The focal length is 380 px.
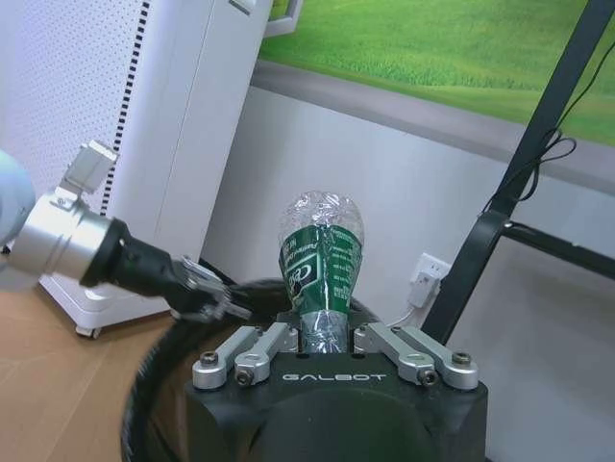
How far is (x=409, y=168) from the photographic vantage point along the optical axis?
3.052ft

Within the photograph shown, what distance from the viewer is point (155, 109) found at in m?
0.727

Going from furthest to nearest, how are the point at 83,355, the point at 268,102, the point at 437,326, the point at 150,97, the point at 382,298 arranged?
the point at 268,102 > the point at 382,298 > the point at 83,355 > the point at 150,97 > the point at 437,326

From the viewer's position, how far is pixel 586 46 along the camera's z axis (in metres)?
0.621

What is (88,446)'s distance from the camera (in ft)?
2.120

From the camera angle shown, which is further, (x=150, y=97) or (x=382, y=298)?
(x=382, y=298)

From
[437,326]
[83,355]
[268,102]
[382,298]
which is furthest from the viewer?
[268,102]

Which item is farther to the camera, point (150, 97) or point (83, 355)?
point (83, 355)

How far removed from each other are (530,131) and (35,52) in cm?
111.0

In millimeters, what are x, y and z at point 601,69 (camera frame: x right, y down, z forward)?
(571, -313, 716)

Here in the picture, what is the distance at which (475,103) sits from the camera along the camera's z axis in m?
0.841

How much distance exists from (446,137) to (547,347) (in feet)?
1.660

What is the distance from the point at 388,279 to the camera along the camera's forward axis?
97.2 centimetres

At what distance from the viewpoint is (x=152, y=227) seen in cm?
84.6

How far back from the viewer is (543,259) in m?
0.776

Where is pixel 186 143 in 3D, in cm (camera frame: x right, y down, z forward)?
(-25.4, -19.5, 82.3)

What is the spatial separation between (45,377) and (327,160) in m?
0.826

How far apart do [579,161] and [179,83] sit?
2.658 ft

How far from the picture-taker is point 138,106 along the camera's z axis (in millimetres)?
705

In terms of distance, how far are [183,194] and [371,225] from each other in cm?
47.8

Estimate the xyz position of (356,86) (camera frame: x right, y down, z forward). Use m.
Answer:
(0.145, -0.392, 1.002)

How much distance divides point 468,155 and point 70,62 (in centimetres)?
90.4
